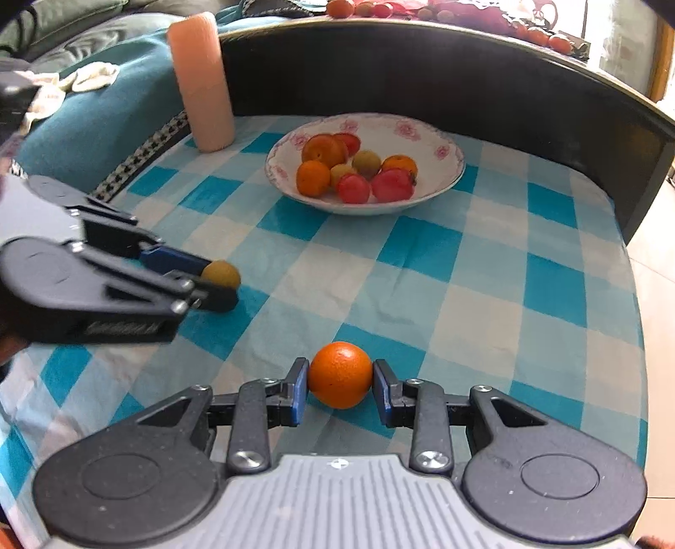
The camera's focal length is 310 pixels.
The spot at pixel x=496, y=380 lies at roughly 167 mm from the camera.
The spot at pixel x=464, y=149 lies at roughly 315 mm from the camera.
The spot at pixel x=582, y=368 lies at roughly 160 mm from the camera.
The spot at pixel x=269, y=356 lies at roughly 191 mm from the camera.
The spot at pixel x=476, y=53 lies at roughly 233 mm from the camera.
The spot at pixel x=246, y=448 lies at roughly 61 mm from the camera.
